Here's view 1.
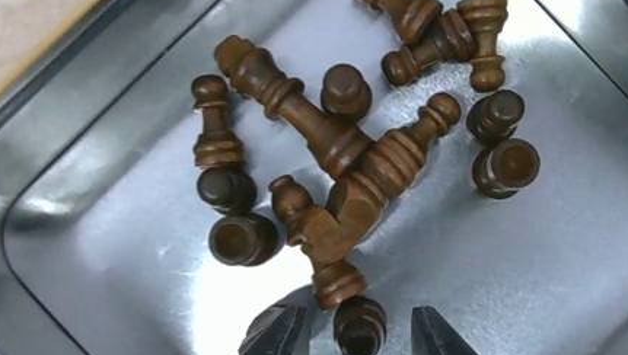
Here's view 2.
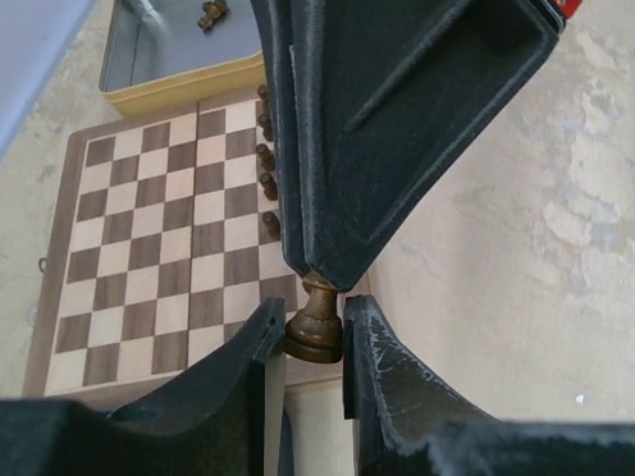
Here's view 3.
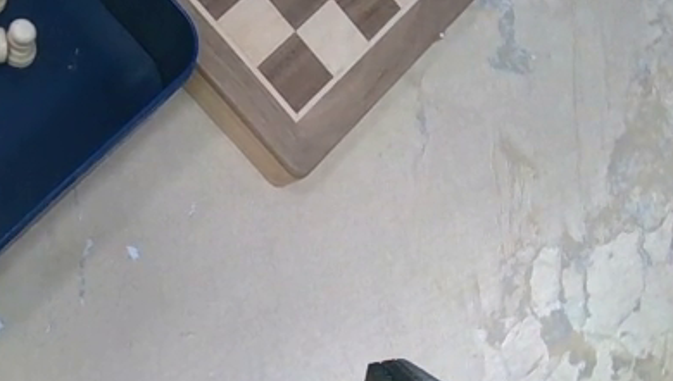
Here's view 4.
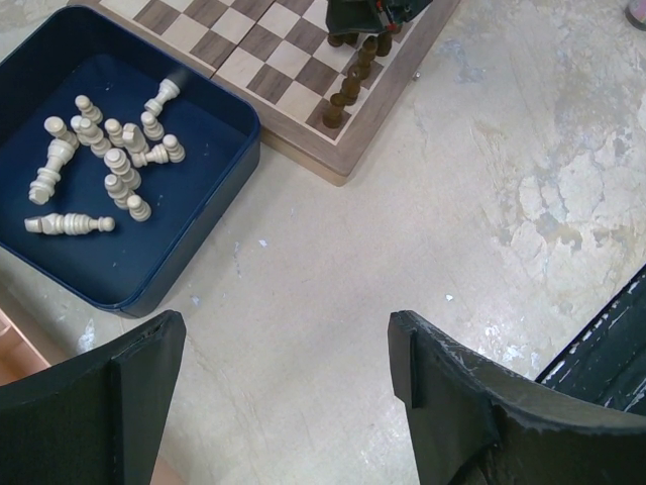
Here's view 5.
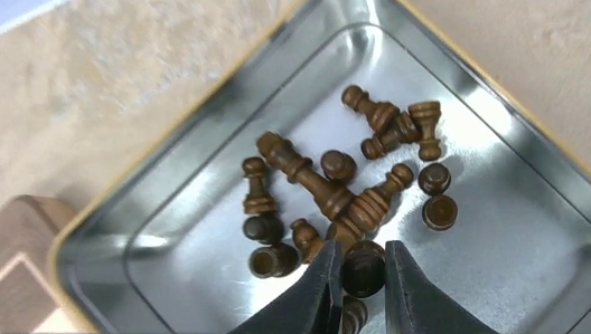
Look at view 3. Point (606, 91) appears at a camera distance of 52.4 cm.
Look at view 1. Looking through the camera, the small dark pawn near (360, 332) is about 17.1 cm away.
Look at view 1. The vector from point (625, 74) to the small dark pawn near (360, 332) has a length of 11.1 cm.
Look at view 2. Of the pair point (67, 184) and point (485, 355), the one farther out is point (67, 184).
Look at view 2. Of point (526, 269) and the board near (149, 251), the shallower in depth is point (526, 269).
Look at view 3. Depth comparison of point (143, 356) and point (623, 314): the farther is point (623, 314).
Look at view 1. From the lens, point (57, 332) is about 20.3 cm away.
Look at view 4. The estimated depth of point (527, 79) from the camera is 44.8 cm.
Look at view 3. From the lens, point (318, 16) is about 39.0 cm away.
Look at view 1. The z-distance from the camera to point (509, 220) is 19.6 cm.
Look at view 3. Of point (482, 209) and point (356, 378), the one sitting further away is point (482, 209).
